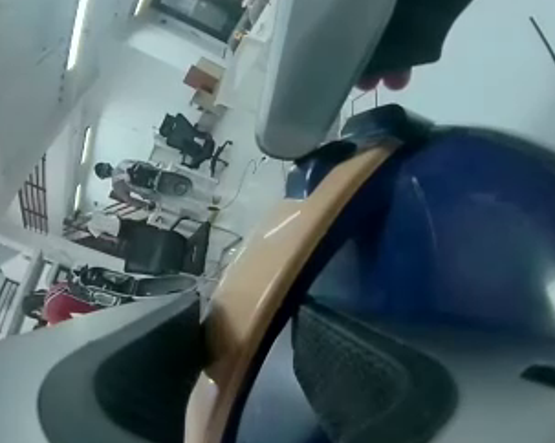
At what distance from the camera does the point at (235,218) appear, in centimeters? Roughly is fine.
313 cm
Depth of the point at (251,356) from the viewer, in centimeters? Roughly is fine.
10 cm
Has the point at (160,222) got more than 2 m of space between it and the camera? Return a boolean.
true
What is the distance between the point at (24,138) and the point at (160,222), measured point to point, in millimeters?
2315 mm
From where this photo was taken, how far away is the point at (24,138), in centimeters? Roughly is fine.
278 cm
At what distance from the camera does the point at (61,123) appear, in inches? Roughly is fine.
135 in
